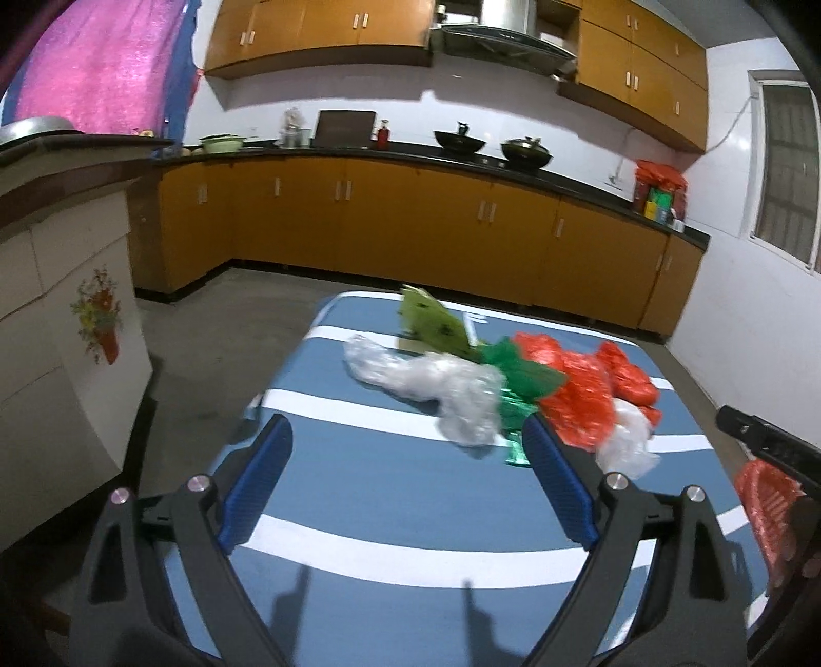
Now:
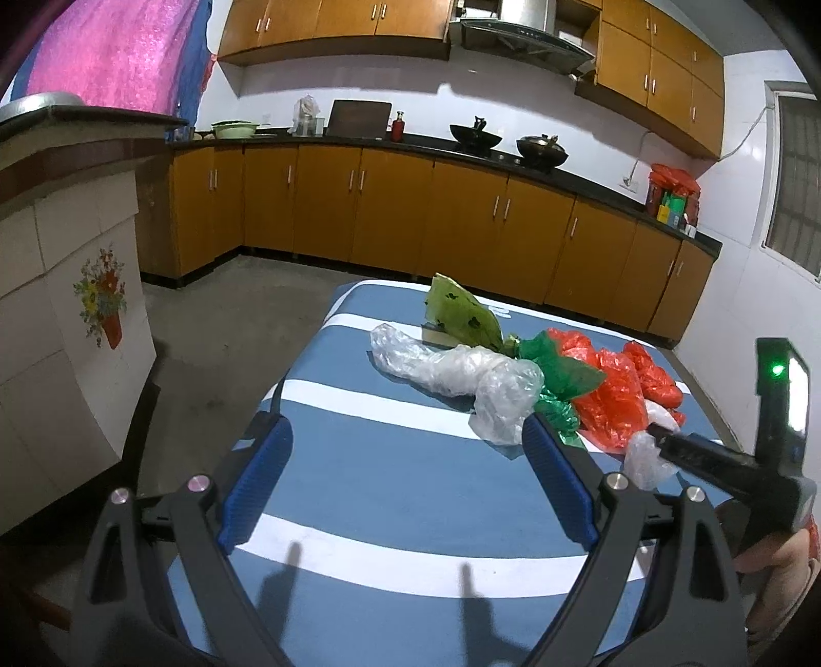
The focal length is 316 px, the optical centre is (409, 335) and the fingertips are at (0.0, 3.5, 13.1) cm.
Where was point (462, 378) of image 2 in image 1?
[428, 384]
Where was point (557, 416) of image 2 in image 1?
[522, 417]
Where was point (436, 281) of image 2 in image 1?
[407, 292]
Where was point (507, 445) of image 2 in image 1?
[472, 445]
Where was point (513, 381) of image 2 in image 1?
[475, 385]
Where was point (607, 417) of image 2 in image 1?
[576, 417]
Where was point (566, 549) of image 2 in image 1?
[552, 542]
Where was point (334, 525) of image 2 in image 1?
[328, 524]
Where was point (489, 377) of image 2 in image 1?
[452, 382]
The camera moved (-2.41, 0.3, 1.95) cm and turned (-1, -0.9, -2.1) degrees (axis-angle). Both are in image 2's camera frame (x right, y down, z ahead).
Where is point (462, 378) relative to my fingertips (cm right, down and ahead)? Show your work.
In image 1: (428, 384)
Lens distortion: small
Without the rotation = (428, 384) rotated by (1, 0.9, 2.1) degrees = (431, 379)
Parallax in x = 431 - 462 = -31 px
Pixels from centre = 431 - 409 = 22 px
Depth = (focal length * move right - pixels from centre * move ahead) / parallax = (316 * (-2.41) - 22 * 1.95) / (-31) = (-761.56 - 42.9) / (-31) = -804.46 / (-31) = 26.0 cm
Right of the camera = (x - centre x) * depth / focal length = (462 - 409) * 26.0 / 316 = 4.4 cm
Down from the camera = (y - centre y) * depth / focal length = (378 - 335) * 26.0 / 316 = 3.5 cm
From the fingertips = (right, down, depth) - fingertips = (4.4, 3.5, 26.0) - (0.0, 3.5, 13.1) = (4.4, 0.0, 12.9) cm
Between the fingers? no
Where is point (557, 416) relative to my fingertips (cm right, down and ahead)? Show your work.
In image 1: (522, 417)
Lens distortion: too large to triangulate
Estimated depth: about 23.8 cm
Right of the camera: about 12.5 cm
Down from the camera: about 6.8 cm
From the fingertips = (right, down, depth) - fingertips = (12.5, 6.8, 23.8) - (0.0, 3.5, 13.1) = (12.5, 3.3, 10.7) cm
Between the fingers? no
